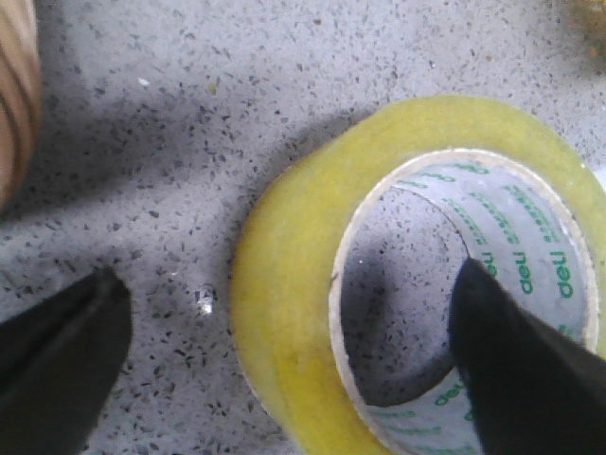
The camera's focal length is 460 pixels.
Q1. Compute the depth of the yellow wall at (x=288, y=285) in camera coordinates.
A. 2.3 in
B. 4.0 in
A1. B

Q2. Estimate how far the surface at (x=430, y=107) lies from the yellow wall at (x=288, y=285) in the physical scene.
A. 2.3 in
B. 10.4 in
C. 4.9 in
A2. A

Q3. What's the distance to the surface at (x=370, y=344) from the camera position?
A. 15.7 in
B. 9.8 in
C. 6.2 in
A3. C

